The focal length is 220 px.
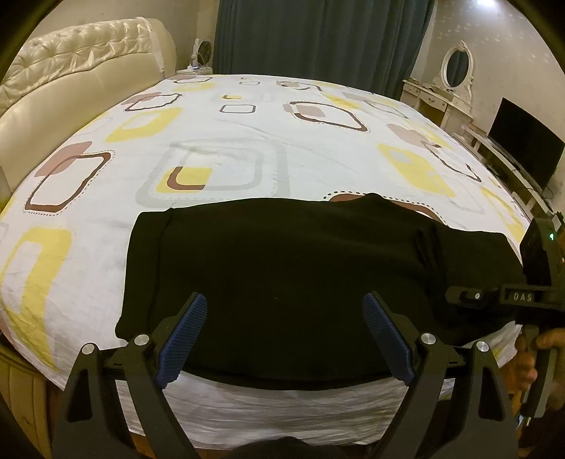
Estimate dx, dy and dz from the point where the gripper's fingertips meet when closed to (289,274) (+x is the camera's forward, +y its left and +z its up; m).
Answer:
(0.061, -0.005, 0.000)

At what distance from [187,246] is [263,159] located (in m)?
0.236

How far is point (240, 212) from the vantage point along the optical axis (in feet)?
0.766

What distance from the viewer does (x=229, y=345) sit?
151 mm

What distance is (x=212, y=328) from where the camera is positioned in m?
0.157

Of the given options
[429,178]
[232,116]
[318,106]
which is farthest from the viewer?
[318,106]

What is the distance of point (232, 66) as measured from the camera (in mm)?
2171

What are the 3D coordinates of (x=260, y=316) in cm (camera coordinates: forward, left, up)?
(16.8, 1.9, -6.6)

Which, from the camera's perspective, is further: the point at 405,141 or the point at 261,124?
the point at 405,141

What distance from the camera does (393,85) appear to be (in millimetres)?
2312

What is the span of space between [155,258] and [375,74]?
342.0 cm

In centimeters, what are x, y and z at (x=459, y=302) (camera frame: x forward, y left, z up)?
(16.1, -18.2, -6.9)

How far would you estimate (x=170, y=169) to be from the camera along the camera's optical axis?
0.329 meters

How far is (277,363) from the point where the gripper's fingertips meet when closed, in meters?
0.068

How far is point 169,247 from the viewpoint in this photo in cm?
19.0

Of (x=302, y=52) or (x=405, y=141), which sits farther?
(x=302, y=52)

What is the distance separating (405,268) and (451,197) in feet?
1.162

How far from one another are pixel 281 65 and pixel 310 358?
121.92 inches

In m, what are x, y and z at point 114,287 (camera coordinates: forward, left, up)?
(0.176, 0.184, -0.057)

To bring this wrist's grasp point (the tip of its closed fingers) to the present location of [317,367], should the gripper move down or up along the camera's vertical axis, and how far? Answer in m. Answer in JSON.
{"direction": "down", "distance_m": 0.071}

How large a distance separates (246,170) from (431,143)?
0.780m

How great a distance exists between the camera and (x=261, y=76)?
119.0cm

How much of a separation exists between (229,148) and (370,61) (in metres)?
3.107

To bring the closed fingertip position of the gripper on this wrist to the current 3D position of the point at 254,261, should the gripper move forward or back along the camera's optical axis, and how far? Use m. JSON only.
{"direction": "forward", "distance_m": 0.064}

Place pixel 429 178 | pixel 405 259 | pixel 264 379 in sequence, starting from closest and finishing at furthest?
1. pixel 264 379
2. pixel 405 259
3. pixel 429 178

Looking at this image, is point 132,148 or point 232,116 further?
point 232,116

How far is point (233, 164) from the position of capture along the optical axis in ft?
1.147
